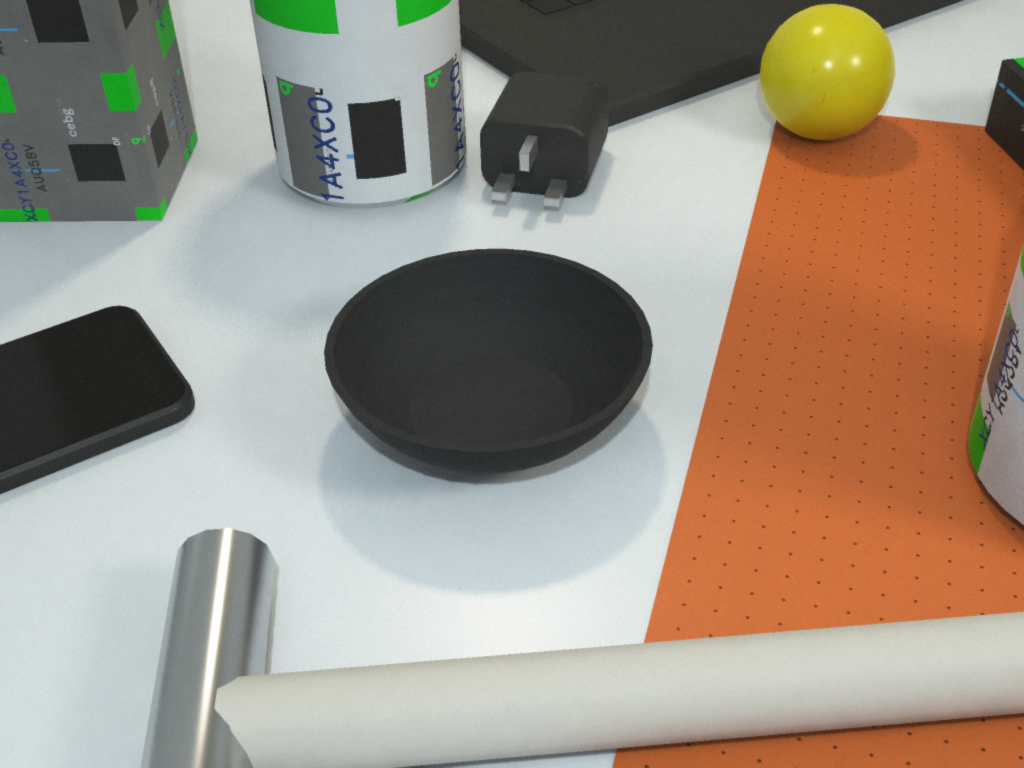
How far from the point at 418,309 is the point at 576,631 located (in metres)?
0.14

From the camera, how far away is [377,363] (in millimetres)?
404

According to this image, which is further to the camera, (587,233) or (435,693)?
(587,233)

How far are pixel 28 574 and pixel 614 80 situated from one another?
34.2 centimetres

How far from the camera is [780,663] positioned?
294mm

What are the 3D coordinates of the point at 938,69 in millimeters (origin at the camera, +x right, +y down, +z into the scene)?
(206, -152, 591)

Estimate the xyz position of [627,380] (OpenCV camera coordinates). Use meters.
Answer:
(0.036, -0.001, 0.381)

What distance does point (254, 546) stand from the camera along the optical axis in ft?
1.09

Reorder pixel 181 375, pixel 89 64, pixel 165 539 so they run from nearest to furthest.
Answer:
pixel 165 539, pixel 181 375, pixel 89 64

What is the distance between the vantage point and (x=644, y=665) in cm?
29.5

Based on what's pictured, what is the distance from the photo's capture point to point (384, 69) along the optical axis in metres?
0.46

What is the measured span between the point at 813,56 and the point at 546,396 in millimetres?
203

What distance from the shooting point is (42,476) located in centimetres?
38.5

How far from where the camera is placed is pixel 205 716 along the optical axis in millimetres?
285

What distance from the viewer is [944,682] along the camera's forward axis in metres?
0.29

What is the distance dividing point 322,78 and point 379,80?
0.071 ft

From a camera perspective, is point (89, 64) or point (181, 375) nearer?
point (181, 375)
